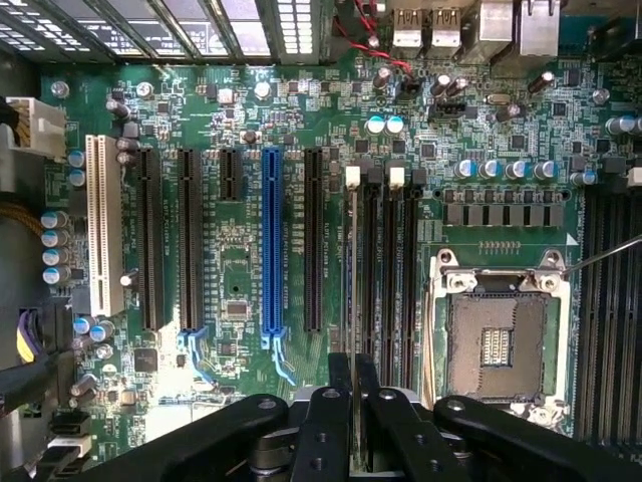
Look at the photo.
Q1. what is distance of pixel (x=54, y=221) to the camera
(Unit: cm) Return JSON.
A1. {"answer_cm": 19.0}

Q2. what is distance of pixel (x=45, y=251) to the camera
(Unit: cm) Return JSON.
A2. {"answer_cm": 19.1}

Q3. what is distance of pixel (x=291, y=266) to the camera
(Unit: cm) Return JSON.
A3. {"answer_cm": 20.2}

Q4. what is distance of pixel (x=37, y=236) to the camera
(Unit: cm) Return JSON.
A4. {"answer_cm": 19.9}

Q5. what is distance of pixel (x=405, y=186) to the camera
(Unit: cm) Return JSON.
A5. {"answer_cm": 19.6}

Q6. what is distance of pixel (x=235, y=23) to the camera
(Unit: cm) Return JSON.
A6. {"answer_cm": 15.8}

